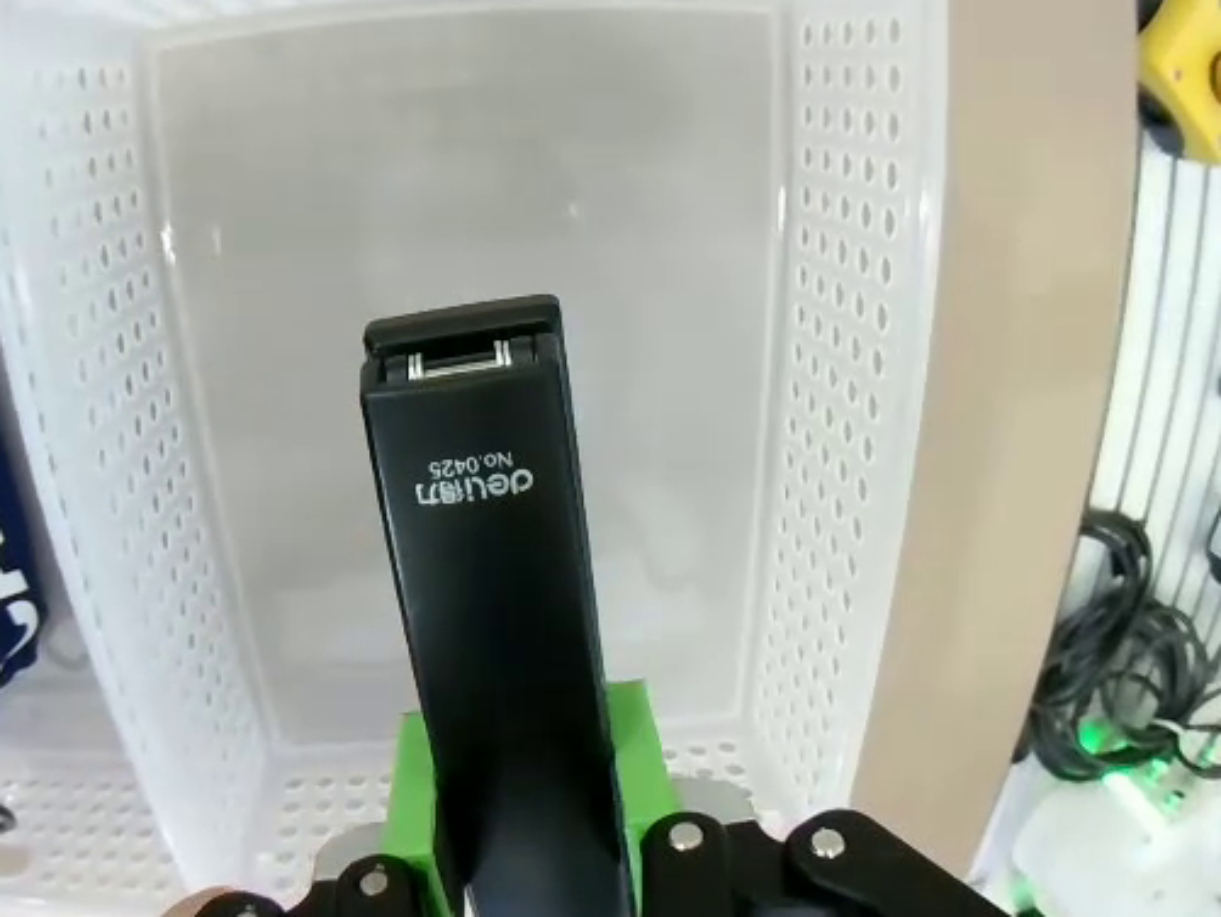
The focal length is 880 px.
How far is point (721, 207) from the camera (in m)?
0.247
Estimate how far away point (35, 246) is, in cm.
17.6
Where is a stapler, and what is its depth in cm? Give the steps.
Pixel: (492, 633)
Edges: (409, 653), (597, 630)
Span in the image = sqrt((597 - 409)**2 + (653 - 630)**2) = 189 px
Real span ~ 2.7 cm
Distance = focal length * real span / span in the image = 880 * 2.7 / 189 = 12.6 cm
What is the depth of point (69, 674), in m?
0.306
